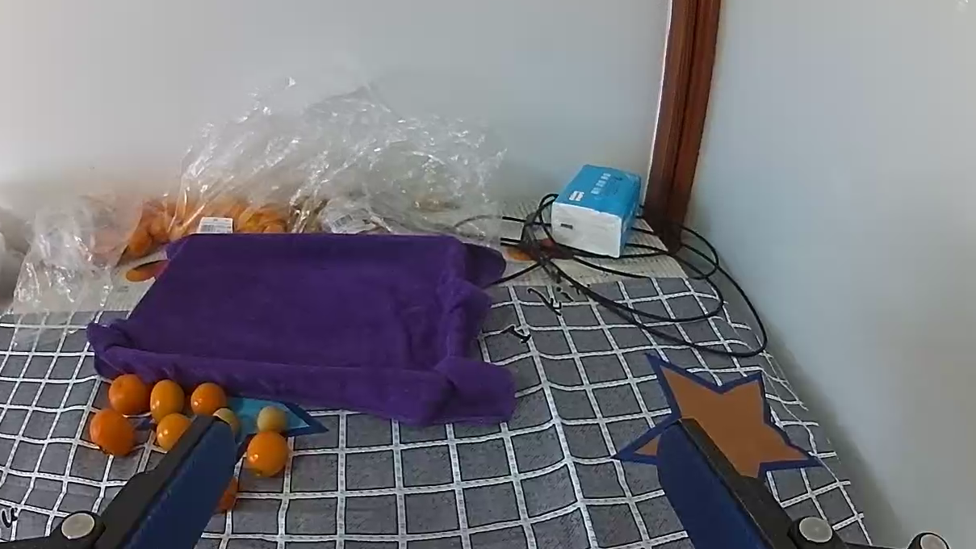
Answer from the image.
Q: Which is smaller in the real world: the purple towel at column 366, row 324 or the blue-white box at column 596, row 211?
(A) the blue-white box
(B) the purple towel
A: A
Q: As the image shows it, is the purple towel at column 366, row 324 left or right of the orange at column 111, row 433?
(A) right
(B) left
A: A
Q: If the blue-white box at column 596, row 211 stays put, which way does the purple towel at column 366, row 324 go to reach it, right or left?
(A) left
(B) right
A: B
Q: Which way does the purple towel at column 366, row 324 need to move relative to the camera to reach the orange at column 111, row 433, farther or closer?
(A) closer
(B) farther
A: A
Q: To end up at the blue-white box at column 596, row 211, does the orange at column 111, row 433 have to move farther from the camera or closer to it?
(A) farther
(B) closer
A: A
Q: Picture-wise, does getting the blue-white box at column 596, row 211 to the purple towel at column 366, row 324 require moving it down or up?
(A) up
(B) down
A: B
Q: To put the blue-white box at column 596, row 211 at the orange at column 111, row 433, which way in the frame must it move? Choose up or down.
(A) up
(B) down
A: B
